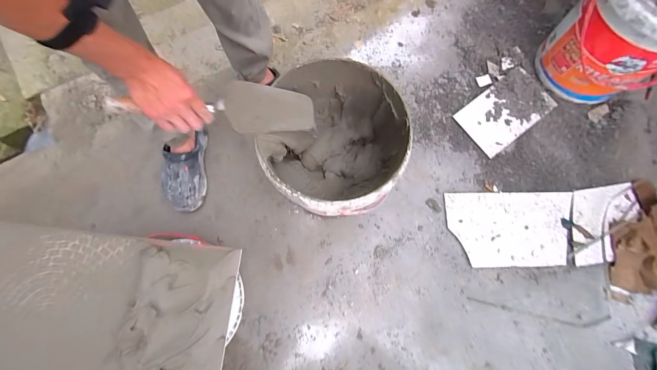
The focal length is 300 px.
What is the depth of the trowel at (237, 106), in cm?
56.7
